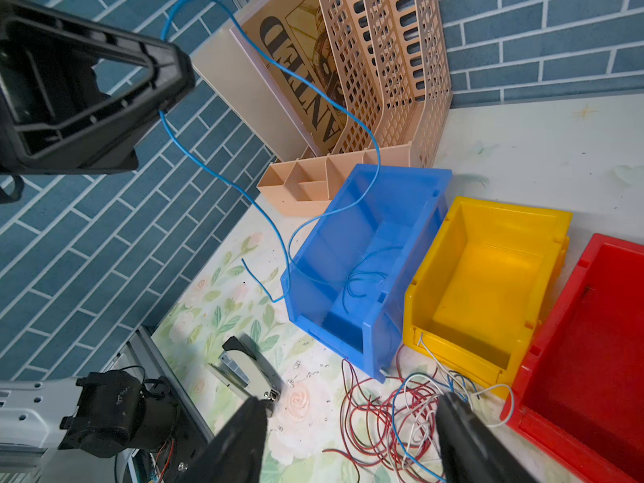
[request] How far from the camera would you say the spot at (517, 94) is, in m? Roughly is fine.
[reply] ~0.51 m.
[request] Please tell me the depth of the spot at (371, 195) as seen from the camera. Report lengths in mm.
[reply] ~434 mm.
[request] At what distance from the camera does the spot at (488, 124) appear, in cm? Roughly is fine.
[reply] ~49 cm.
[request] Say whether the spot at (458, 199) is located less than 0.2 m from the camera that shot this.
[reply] No.
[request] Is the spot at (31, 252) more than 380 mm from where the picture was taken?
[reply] Yes.
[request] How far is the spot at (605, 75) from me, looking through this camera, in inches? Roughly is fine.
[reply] ~16 in.
